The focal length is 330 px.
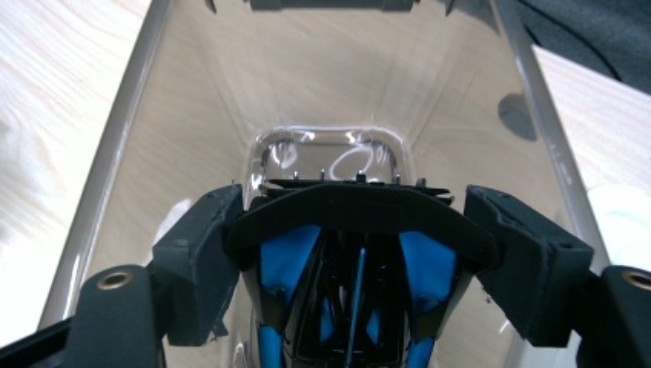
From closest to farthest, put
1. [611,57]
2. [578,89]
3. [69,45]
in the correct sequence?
[578,89]
[69,45]
[611,57]

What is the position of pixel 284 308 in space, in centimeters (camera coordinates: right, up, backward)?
(-1.0, -3.2, -8.5)

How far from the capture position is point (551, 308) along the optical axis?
66 mm

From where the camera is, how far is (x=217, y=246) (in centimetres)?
7.4

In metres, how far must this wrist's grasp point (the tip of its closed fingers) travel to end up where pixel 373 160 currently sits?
0.154

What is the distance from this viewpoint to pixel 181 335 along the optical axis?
6.8cm

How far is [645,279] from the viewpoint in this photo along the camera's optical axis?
0.061m

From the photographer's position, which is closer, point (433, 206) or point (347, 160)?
point (433, 206)

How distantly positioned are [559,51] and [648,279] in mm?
1391

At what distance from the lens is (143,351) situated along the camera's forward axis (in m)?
0.046

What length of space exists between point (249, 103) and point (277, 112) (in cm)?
2.6

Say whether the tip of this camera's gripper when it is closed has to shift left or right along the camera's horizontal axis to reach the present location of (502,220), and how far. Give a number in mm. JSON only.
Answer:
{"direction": "right", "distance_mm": 33}

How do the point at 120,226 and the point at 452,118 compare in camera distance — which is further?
the point at 452,118

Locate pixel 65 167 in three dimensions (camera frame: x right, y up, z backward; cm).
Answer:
(-20.4, 1.3, -26.1)

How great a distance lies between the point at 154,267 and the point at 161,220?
0.647 feet

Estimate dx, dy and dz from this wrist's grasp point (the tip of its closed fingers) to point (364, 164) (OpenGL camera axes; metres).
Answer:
(0.022, 0.021, -0.147)

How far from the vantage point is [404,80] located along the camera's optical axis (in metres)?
0.294

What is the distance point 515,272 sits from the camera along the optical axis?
7.2 cm

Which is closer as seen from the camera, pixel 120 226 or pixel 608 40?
pixel 120 226

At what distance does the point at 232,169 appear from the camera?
25.9 cm

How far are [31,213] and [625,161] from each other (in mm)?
457

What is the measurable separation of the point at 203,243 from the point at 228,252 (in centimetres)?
1.2

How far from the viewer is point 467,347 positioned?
0.206 m

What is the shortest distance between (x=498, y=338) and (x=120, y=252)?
0.847 ft

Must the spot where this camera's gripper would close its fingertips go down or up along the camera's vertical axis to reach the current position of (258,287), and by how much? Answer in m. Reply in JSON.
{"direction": "down", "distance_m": 0.019}

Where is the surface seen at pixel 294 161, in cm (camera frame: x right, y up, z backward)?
(-2.4, 1.7, -26.1)

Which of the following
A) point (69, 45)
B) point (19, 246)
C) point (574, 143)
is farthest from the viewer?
point (69, 45)
